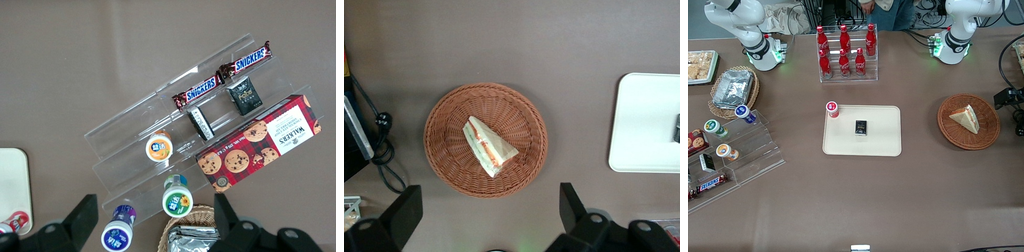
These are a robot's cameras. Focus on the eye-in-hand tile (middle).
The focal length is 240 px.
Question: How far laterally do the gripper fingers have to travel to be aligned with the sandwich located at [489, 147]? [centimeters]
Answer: left 5.6

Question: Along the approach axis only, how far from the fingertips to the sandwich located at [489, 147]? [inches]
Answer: 13.4

